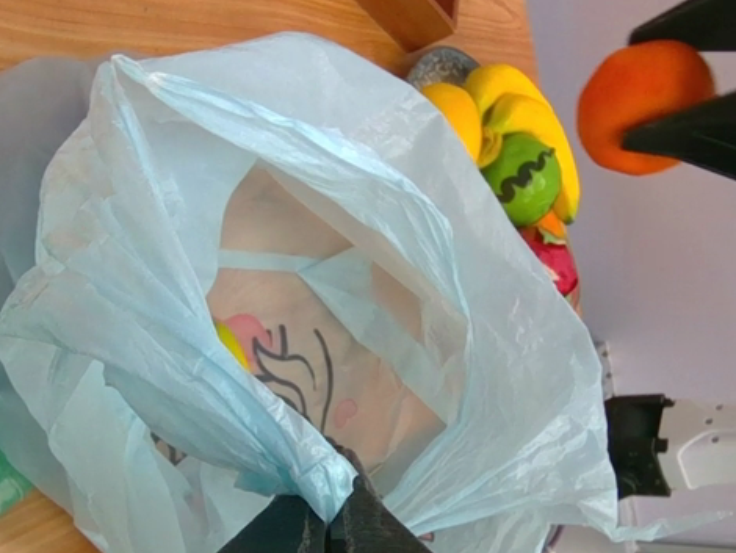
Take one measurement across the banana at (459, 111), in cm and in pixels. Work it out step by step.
True span: about 5.6 cm
Edge pixels: (437, 83), (482, 141)
Apparent span = sqrt((482 - 437)^2 + (141 - 83)^2) = 73 px
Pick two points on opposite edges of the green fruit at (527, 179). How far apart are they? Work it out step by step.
True span: about 7.4 cm
Edge pixels: (503, 138), (547, 211)
Apparent span = sqrt((547 - 503)^2 + (211 - 138)^2) = 85 px
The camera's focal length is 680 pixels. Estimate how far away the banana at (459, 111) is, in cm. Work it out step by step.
Distance from the camera = focal length * true span / apparent span = 680 * 5.6 / 73 = 52.2 cm
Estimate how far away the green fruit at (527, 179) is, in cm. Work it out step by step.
Distance from the camera = focal length * true span / apparent span = 680 * 7.4 / 85 = 59.2 cm
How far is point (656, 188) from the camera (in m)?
0.800
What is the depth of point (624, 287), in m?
0.857
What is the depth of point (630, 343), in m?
0.876
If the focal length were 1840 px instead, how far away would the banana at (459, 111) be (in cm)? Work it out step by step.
Distance from the camera = focal length * true span / apparent span = 1840 * 5.6 / 73 = 141.2 cm
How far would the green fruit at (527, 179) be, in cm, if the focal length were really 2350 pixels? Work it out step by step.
Distance from the camera = focal length * true span / apparent span = 2350 * 7.4 / 85 = 204.6 cm
